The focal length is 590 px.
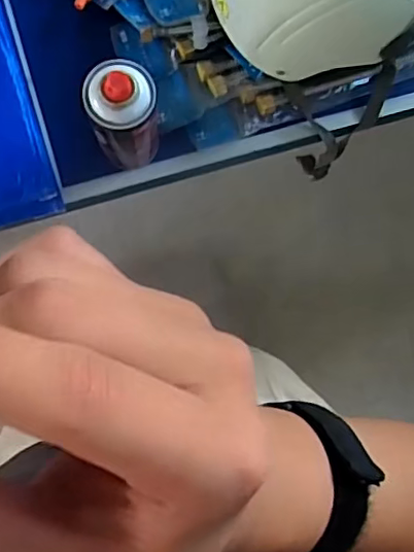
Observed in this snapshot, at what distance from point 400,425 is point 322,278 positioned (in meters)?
1.24

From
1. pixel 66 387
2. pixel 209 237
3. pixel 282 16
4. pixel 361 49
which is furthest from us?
pixel 209 237

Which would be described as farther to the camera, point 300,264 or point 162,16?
point 300,264

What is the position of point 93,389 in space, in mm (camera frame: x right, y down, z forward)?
(-23, 23, 121)

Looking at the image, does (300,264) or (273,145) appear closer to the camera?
(273,145)

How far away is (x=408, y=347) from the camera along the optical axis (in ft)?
4.99

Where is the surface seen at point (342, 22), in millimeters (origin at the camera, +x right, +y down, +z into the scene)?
(145, -271, 603)

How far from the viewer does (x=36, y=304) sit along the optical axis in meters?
0.13

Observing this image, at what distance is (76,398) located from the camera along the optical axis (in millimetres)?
119

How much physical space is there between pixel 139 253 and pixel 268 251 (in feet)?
1.07

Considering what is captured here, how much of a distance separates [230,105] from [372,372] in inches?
41.70

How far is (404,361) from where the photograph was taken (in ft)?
5.00

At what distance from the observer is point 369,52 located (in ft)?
2.05

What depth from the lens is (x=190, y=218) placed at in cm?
144.3

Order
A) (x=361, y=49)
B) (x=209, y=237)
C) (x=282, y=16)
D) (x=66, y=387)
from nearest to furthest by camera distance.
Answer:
(x=66, y=387), (x=282, y=16), (x=361, y=49), (x=209, y=237)

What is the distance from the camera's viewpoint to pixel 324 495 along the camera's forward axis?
0.23 meters

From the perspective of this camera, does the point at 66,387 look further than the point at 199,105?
No

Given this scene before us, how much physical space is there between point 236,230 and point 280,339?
30.9 centimetres

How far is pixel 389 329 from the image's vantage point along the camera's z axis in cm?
152.3

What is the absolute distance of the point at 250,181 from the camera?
4.785 feet

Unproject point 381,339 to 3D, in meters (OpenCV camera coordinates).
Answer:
(0.458, 0.165, 1.530)

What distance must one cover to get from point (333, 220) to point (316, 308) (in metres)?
0.23

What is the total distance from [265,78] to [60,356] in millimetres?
598
